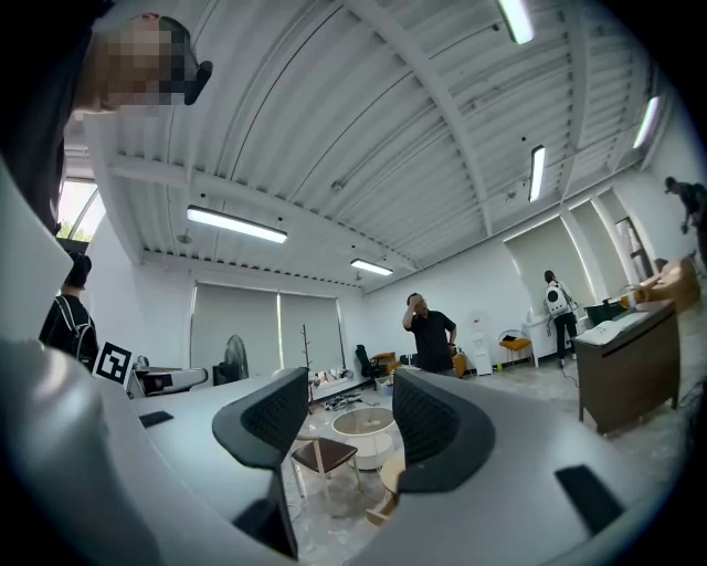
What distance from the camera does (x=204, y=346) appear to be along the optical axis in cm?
216.2

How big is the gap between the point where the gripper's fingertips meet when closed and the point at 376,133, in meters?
1.801

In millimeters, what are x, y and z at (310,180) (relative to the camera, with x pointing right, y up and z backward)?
(-428, 1136, -1563)

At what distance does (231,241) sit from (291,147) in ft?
5.557

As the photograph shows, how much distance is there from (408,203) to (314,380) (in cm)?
327.7

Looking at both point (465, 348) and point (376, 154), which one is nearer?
point (376, 154)

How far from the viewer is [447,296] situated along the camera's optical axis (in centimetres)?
339.0

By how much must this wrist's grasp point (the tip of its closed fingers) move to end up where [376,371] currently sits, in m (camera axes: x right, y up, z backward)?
(0.600, -1.960, -3.566)

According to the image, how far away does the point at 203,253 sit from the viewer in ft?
7.222

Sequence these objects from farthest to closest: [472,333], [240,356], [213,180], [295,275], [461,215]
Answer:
[295,275] → [472,333] → [461,215] → [240,356] → [213,180]

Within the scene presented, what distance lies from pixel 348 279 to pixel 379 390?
107.90 inches

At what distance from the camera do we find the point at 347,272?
3906 millimetres

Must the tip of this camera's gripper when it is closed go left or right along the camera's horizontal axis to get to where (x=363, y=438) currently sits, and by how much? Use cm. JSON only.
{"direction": "right", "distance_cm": 10.3}

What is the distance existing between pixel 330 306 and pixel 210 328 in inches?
108.30

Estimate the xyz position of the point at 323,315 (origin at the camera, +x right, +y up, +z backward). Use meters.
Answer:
(-0.698, -0.703, -4.052)

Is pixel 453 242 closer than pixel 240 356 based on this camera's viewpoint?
No

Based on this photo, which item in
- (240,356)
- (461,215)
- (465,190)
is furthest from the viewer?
(461,215)

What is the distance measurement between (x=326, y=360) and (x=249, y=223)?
3.243 m

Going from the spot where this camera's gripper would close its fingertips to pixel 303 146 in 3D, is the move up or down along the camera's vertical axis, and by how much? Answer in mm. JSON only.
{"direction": "up", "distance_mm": 1319}

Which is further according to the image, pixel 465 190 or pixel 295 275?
pixel 295 275

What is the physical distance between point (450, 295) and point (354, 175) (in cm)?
312.9

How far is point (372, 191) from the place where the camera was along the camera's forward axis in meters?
1.810

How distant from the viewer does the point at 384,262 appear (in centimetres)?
373.7

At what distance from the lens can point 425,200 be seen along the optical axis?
204.3cm

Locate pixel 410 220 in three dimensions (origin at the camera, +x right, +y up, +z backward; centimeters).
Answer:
(93.3, 105.4, -242.6)

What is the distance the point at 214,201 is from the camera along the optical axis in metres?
1.451

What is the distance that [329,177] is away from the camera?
156.3cm
